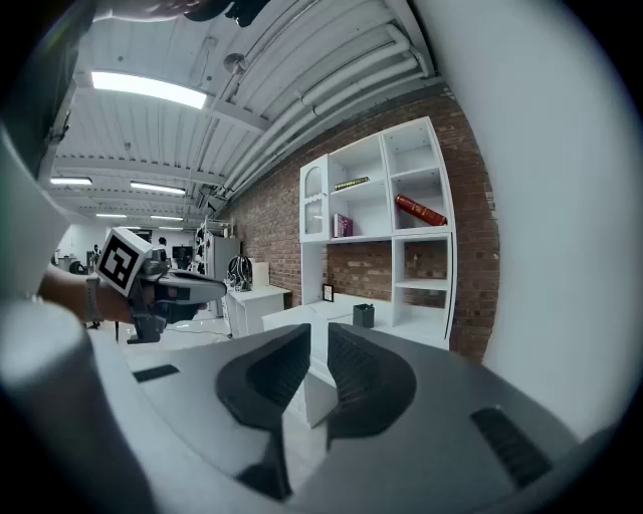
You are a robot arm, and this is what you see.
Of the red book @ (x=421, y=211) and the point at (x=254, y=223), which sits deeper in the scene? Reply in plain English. From the camera's viewpoint, the farther of the red book @ (x=421, y=211) and the point at (x=254, y=223) is the point at (x=254, y=223).
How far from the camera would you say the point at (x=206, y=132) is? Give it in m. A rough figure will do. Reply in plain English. The depth of the point at (x=206, y=132) is 1.5 metres.
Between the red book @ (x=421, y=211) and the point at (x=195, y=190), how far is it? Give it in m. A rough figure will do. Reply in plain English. The point at (x=195, y=190) and the red book @ (x=421, y=211) sit about 4.7 metres from each other.
